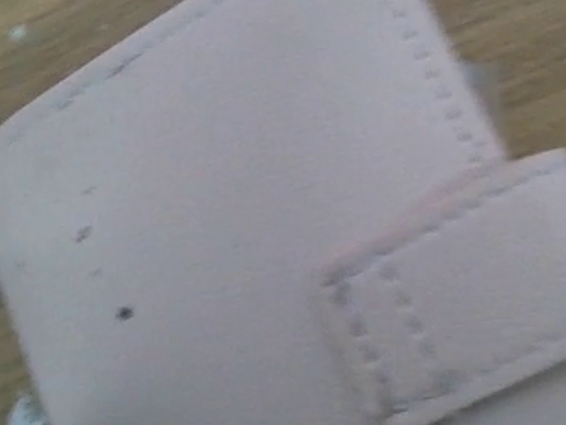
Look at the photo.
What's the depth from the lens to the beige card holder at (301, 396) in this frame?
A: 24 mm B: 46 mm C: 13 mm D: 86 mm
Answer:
D
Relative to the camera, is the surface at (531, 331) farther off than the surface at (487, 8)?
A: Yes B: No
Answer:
B
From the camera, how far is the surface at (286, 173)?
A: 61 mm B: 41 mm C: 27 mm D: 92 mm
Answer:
D
